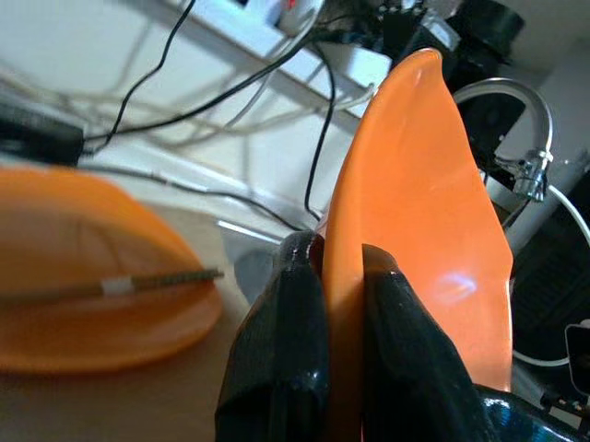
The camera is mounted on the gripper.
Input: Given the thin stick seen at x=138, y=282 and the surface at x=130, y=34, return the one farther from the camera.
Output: the surface at x=130, y=34
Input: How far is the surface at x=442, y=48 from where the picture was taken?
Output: 625 millimetres
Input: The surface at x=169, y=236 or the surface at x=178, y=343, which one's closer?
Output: the surface at x=178, y=343
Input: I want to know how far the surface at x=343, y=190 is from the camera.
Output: 80 millimetres
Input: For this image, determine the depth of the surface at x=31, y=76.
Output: 397 millimetres
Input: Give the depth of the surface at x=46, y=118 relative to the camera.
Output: 399 millimetres
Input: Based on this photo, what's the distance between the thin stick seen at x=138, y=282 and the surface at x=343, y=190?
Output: 248 millimetres
